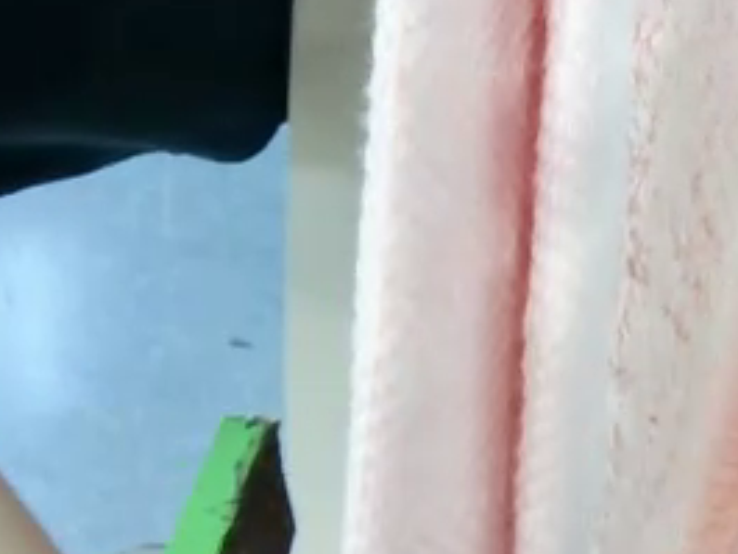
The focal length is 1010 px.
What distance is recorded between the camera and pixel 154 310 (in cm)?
189.6

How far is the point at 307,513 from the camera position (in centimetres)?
65.3

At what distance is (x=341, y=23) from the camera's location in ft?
1.83

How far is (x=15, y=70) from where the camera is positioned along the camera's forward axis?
0.46m

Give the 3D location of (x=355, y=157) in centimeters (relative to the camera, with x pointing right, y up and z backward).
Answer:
(-0.9, 6.7, -56.9)

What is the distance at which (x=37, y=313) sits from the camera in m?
2.08

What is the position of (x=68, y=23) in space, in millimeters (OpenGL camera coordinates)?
(-150, 118, -470)

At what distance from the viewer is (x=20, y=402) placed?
7.125 feet

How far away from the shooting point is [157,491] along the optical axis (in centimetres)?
200.8

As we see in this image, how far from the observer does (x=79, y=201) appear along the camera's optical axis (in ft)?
6.38

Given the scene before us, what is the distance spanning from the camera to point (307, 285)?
60.8 cm
